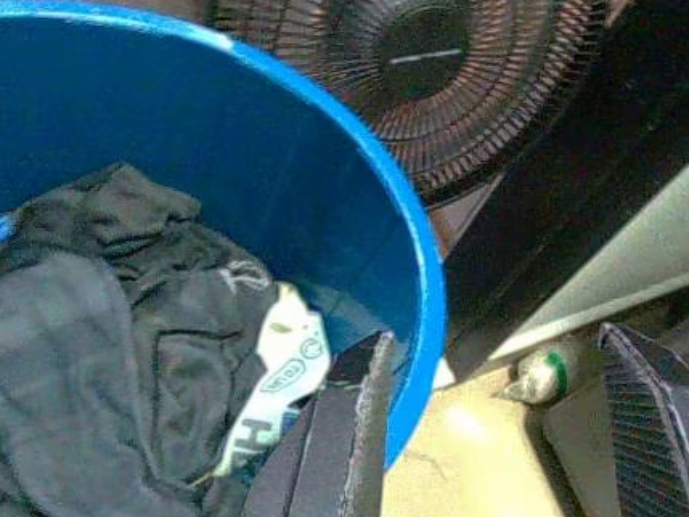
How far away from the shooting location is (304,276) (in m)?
0.470

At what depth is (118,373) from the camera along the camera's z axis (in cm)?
37.1

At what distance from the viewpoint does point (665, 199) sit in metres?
0.601

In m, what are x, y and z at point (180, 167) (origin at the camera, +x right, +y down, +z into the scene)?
(-0.108, -0.060, 0.460)

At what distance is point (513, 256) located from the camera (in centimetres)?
76.4

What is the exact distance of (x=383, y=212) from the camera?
383 mm

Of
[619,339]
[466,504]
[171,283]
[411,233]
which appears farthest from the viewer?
[466,504]

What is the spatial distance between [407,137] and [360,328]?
0.237m

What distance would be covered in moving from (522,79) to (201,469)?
0.425 meters

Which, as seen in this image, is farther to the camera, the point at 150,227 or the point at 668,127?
the point at 668,127

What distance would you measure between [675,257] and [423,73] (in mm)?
499

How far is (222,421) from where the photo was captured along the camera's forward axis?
1.332 feet

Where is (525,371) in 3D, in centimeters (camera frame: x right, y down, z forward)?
(27.4, 17.1, 96.5)

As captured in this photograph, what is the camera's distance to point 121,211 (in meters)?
0.438

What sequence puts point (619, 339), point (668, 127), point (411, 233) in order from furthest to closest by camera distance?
point (668, 127), point (411, 233), point (619, 339)

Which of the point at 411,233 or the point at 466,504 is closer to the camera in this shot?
the point at 411,233

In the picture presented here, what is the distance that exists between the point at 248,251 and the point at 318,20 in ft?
0.567

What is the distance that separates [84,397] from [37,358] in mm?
31

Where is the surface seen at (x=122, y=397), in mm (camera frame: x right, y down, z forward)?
(-116, 74, 364)

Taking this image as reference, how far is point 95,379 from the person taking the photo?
0.362 meters

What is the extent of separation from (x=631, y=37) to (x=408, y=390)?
1.369 ft

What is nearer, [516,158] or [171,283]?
[171,283]

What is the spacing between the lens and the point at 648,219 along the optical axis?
2.095 ft
